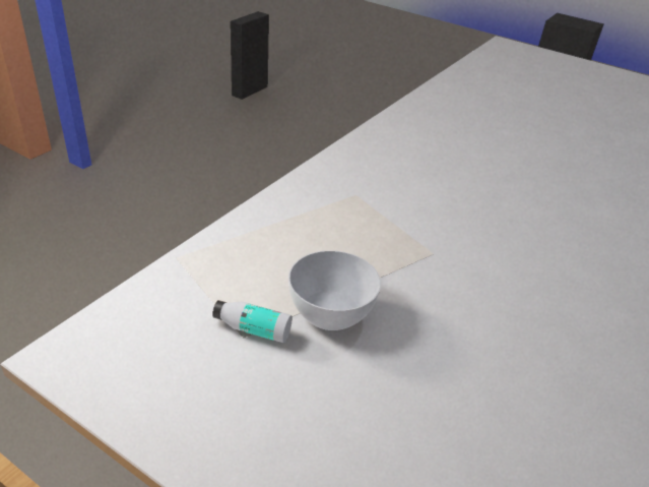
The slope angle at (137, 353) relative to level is 0°.
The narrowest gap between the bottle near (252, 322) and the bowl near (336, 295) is 14 millimetres.
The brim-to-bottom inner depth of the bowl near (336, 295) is 67 millimetres.
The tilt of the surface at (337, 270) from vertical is 21°.
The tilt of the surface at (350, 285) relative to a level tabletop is 59°.
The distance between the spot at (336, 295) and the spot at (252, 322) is 173 millimetres.
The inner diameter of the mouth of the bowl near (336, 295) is 142 millimetres.
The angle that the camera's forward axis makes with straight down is 53°.
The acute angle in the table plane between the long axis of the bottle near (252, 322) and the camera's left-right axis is 17°.
